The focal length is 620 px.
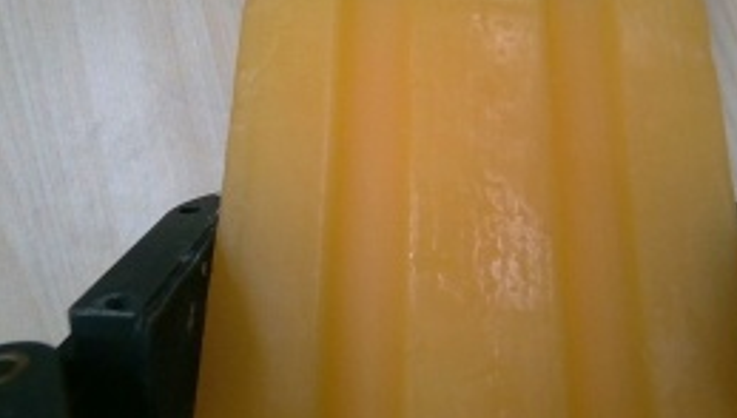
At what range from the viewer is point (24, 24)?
0.207 m

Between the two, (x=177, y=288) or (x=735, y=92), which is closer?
(x=177, y=288)

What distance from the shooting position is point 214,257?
3.09 inches

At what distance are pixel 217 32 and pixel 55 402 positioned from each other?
16.4cm

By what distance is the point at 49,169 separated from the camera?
7.75 inches

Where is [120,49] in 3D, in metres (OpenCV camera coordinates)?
(-0.080, -0.052, 0.204)

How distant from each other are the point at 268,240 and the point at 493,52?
0.038 metres

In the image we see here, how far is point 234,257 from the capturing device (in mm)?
77

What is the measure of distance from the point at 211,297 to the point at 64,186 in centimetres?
14.1

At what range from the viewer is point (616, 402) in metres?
0.071

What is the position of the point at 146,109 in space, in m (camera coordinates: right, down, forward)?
(-0.070, -0.032, 0.199)

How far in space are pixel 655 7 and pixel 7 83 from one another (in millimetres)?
197

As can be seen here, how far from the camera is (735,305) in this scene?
7.4 cm

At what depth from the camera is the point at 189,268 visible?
0.073m

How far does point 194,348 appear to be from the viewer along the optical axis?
0.246ft

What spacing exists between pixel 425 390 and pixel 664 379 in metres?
0.028

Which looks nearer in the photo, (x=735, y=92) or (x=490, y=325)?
(x=490, y=325)

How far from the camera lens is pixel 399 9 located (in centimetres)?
8.4

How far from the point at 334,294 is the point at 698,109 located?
0.175 ft

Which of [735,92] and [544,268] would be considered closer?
[544,268]

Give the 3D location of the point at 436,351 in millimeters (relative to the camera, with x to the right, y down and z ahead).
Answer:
(8, 17, 73)
